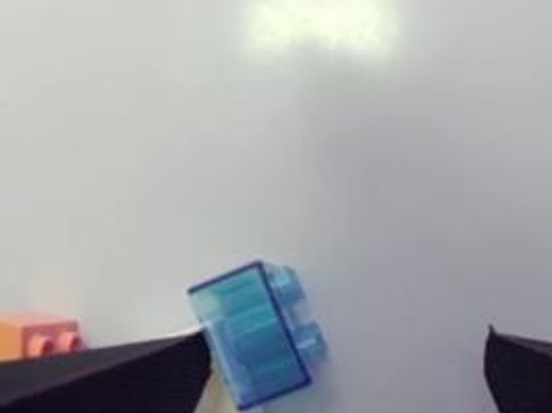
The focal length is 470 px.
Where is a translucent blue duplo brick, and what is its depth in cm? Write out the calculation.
Location: (258, 335)
Edge pixels: (235, 271), (287, 393)
Size in pixels = √((287 − 235)² + (393 − 271)²) = 133 px
Real size ≈ 3.1 cm
Distance from the camera = focal length × real size / size in pixels = 470 × 3.1 / 133 = 11.0 cm
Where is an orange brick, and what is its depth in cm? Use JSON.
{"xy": [25, 335], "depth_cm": 10.4}
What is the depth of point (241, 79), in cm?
14.4
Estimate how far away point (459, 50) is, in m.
0.146
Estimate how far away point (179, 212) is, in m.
0.138
